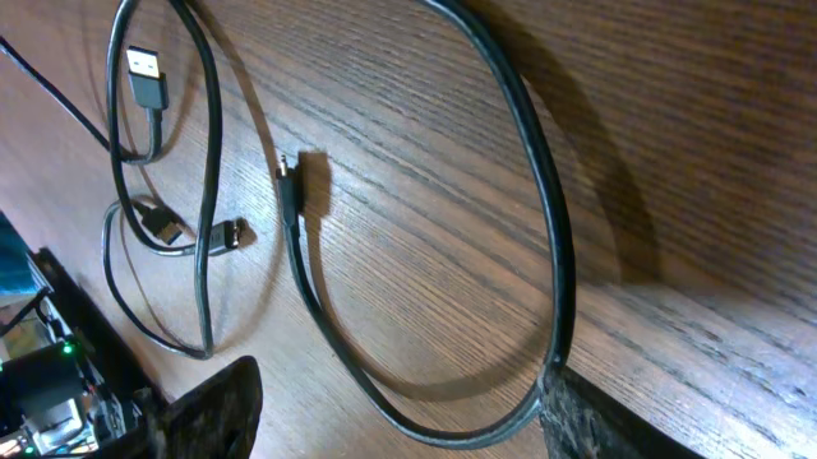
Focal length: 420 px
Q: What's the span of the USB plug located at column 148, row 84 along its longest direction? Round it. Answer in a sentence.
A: I'd say 3 cm.
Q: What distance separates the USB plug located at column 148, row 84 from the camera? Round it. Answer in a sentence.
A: It's about 22 cm away.
